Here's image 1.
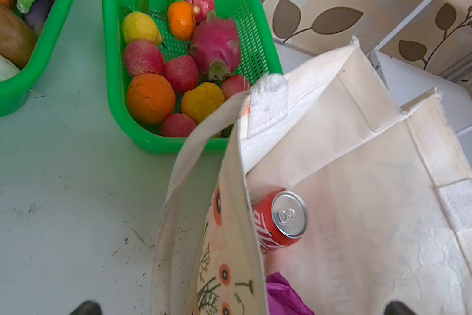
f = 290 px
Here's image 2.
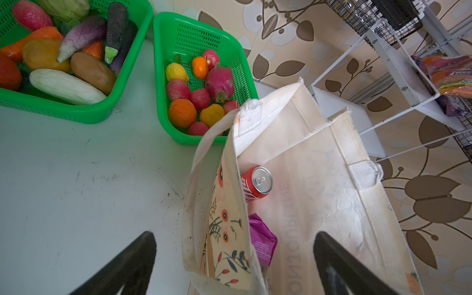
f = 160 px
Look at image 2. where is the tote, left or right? Right
